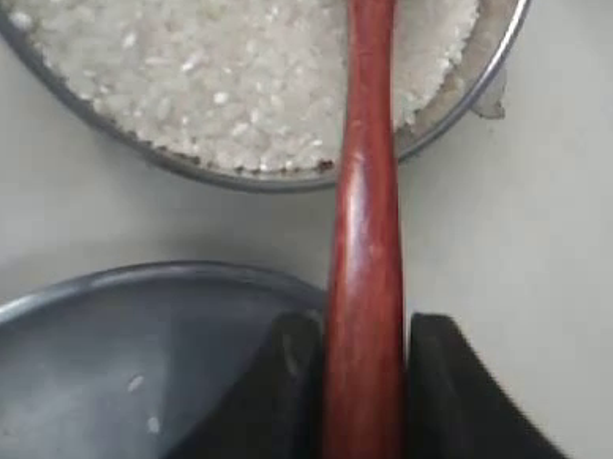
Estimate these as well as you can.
[request] The spot at pixel (10, 16) and the spot at pixel (285, 155): which is further from the camera?
[reply] the spot at pixel (285, 155)
[request] Depth reading at the spot at pixel (493, 426)?
[reply] around 0.085 m
[request] Next, the distance between the spot at pixel (285, 155) and the spot at pixel (108, 183).
[reply] around 0.066 m
[request] how far away is the spot at pixel (376, 377) from the camera in this shot
[reply] around 0.105 m
[request] Estimate the real-world distance between the spot at pixel (10, 16) and the spot at pixel (196, 253).
[reply] around 0.104 m
[request] So how far away from us is the spot at pixel (108, 183) in this picture?
[reply] around 0.221 m
[request] Guess how far the spot at pixel (564, 133) is from the lens.
[reply] around 0.294 m
[request] How far from the camera would you say the spot at pixel (196, 253) is?
[reply] around 0.237 m
